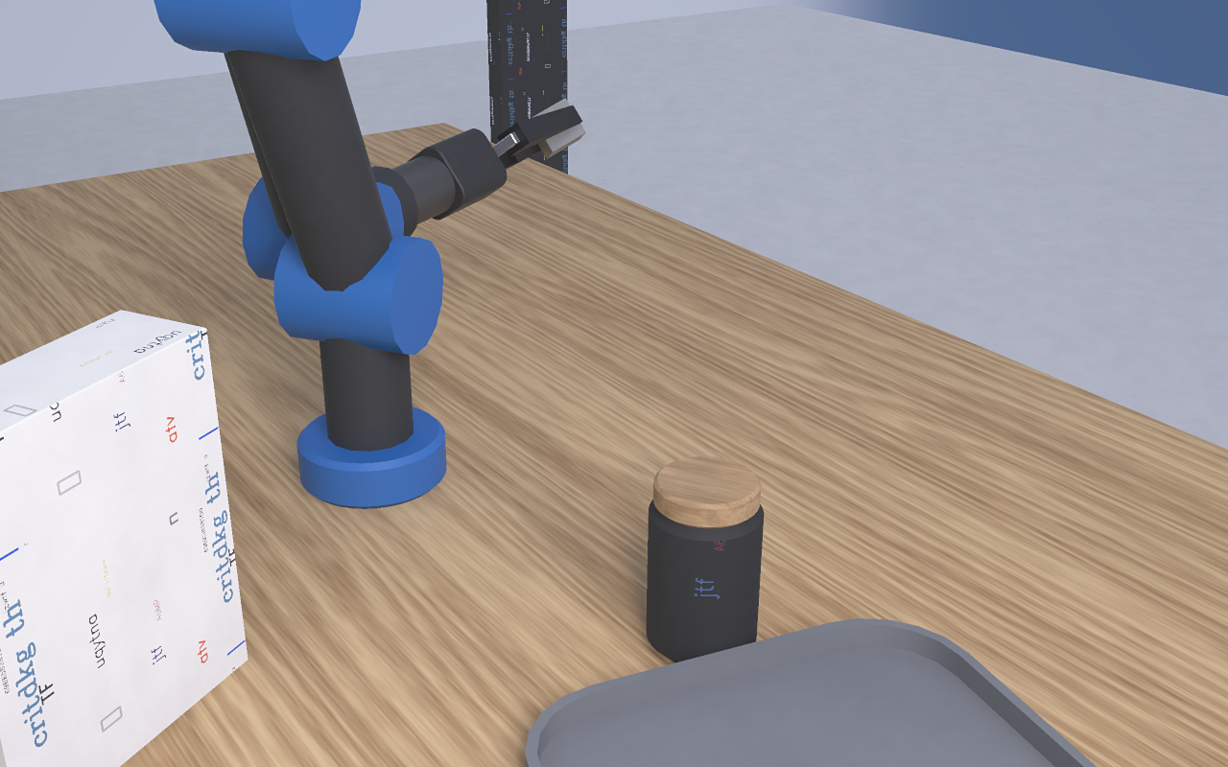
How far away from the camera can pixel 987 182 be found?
394.4cm

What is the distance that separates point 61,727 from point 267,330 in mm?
610

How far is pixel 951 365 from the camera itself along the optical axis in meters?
1.170

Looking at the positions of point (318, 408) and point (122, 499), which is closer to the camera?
point (122, 499)

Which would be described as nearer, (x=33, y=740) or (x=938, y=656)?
(x=33, y=740)

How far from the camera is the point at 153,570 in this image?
69.9cm

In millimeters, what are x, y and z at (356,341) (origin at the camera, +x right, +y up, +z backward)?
(-169, 27, -911)

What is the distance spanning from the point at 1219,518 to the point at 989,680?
0.292 metres

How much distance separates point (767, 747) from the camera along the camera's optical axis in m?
0.717

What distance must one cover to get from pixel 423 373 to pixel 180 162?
3200 mm

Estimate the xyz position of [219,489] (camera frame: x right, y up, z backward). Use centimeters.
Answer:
(-20.9, -5.6, -73.5)

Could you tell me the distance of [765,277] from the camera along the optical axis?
1362 millimetres

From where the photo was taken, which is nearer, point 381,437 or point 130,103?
point 381,437

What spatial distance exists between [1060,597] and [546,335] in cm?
53.0

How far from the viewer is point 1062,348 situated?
112.37 inches

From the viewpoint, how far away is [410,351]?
0.916m

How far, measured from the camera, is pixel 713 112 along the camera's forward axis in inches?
184.20

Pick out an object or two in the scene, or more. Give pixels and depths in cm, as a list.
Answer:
- jar (703, 557): 74.6 cm
